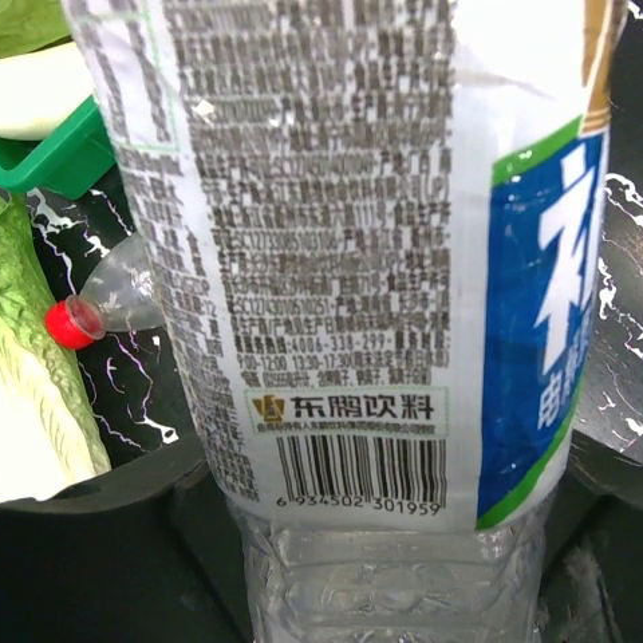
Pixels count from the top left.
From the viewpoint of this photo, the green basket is 35 cm away.
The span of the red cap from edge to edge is 3 cm.
